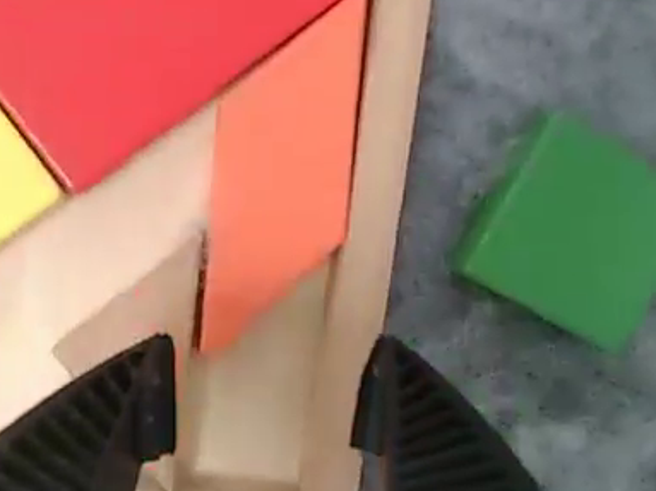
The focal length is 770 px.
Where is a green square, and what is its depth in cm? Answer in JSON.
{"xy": [576, 228], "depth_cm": 15.0}
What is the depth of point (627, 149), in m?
0.160
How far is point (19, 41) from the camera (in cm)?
14.1
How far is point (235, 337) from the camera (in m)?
0.149
